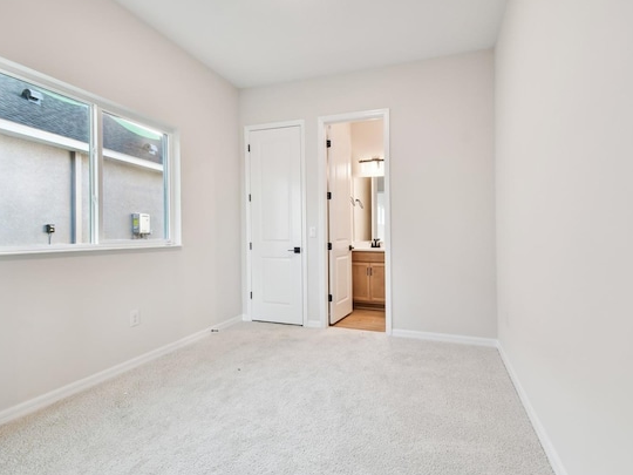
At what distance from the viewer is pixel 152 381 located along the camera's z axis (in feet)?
8.05

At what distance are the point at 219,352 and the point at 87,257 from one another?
4.27 ft

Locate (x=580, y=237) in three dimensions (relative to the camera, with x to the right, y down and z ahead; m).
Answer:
(0.95, 0.00, 1.18)

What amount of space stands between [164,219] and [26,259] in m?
1.20

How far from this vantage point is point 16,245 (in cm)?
208

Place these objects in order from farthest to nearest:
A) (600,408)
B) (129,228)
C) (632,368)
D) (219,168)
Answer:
1. (219,168)
2. (129,228)
3. (600,408)
4. (632,368)

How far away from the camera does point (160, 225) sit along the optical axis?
10.3 feet

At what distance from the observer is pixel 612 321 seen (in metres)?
0.97

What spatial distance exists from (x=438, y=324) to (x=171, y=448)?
2.52 m

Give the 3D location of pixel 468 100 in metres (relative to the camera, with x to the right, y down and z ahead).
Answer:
(1.45, -1.31, 3.17)

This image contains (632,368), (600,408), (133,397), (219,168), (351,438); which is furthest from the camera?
(219,168)

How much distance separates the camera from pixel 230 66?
3537mm

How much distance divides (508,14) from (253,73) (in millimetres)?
2430

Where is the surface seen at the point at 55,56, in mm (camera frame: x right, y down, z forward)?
(-1669, -1158, 2213)

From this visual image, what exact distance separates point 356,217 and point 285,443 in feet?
12.3

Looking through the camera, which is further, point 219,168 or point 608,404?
point 219,168

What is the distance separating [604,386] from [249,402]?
70.4 inches

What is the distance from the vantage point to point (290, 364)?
273cm

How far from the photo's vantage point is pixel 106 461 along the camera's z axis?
5.24 feet

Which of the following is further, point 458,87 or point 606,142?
point 458,87

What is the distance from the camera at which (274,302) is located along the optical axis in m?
3.98

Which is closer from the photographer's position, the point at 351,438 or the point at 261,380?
the point at 351,438

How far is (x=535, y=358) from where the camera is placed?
1.79 meters
